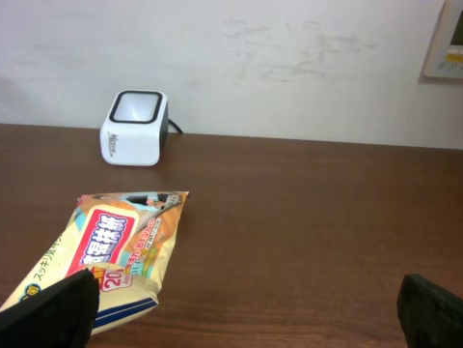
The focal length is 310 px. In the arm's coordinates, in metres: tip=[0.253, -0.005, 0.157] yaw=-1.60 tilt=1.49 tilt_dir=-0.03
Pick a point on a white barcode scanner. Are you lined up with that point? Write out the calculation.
White barcode scanner: at (135, 127)
Going straight down, the gripper lands: below the picture
Gap right in the picture ≈ -0.168 m
Gap up in the picture ≈ 0.382 m
Picture right, in the arm's axes = (cos(yaw), sin(yaw)) = (cos(-1.60), sin(-1.60)) = (-0.029, -1.000)
Picture up, in the arm's axes = (-sin(yaw), cos(yaw)) = (1.000, -0.029)
Move = gap right · picture right + gap up · picture up = -0.168 · (-0.029, -1.000) + 0.382 · (1.000, -0.029) = (0.387, 0.157) m
New position = tip + move = (0.253, -0.005) + (0.387, 0.157) = (0.640, 0.152) m
Distance to move = √(0.387² + 0.157²) = 0.418 m
Lined up (within 0.02 m)? 0.418 ≥ 0.02, so no
